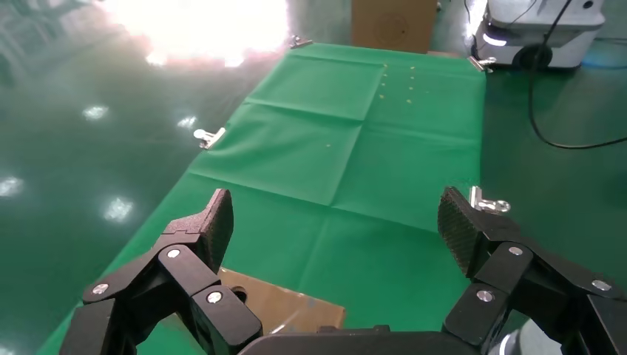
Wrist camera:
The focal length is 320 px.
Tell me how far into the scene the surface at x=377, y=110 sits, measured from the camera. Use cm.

83.7cm from the camera.

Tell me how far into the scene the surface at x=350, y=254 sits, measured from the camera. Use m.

0.578m.

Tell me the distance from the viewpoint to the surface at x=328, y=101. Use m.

Estimated at 0.868m.

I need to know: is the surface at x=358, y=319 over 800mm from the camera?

No

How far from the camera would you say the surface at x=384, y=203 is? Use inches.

Approximately 25.5in.

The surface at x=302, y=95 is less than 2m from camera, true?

Yes

